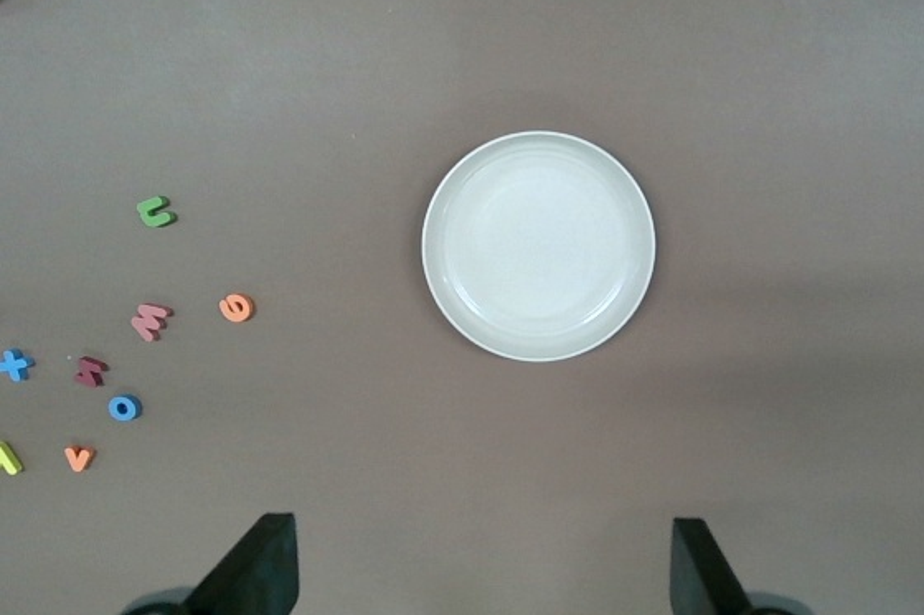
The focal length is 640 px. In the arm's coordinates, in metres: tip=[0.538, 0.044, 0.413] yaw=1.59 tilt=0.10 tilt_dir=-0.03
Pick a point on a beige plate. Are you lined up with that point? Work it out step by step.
Beige plate: pixel (540, 248)
Spot straight below the gripper: (517, 268)
Error right in the image ≈ 0.020 m
Error up in the image ≈ 0.018 m
Image right, in the arm's axes = (cos(yaw), sin(yaw)) = (cos(1.59), sin(1.59)) = (-0.019, 1.000)
Image up, in the arm's axes = (-sin(yaw), cos(yaw)) = (-1.000, -0.019)
Move = error right * image right + error up * image up = 0.020 * (-0.019, 1.000) + 0.018 * (-1.000, -0.019) = (-0.018, 0.020) m
New position = tip + move = (0.538, 0.044) + (-0.018, 0.020) = (0.520, 0.064) m
Length of the move = sqrt((-0.018)^2 + 0.020^2) = 0.027 m
Lined up (within 0.02 m)? 0.027 >= 0.02, so no
